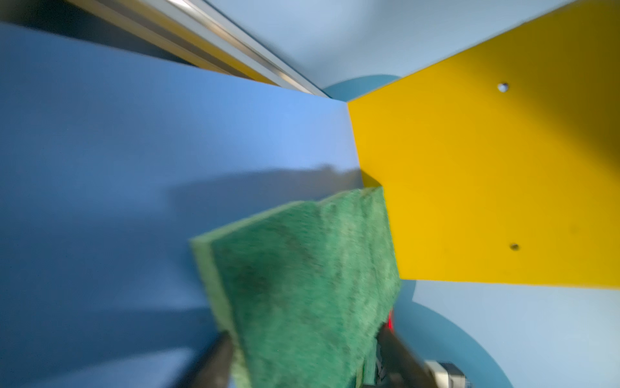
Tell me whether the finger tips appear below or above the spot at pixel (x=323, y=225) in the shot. Below.
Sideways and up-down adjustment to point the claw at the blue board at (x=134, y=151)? Left by 59 millimeters, then up by 72 millimeters.
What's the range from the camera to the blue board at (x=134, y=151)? Approximately 77 millimeters.
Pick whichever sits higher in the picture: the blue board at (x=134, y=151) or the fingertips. The blue board at (x=134, y=151).
